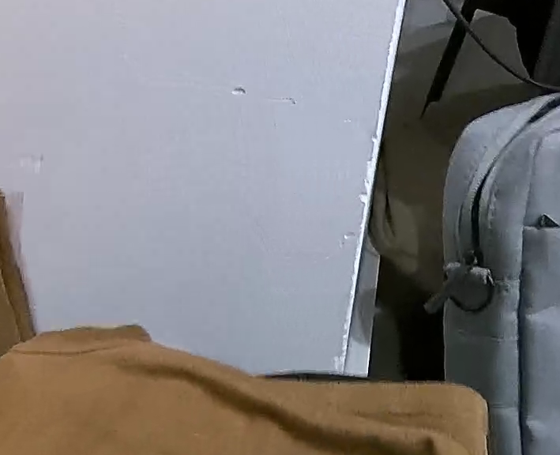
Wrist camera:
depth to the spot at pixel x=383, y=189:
58 cm
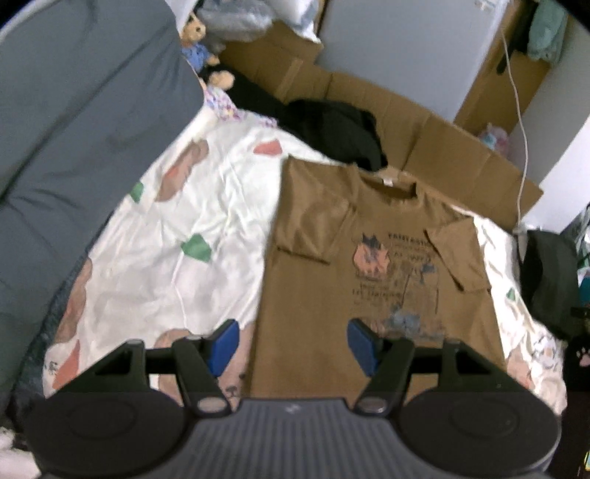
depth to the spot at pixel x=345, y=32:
53 cm
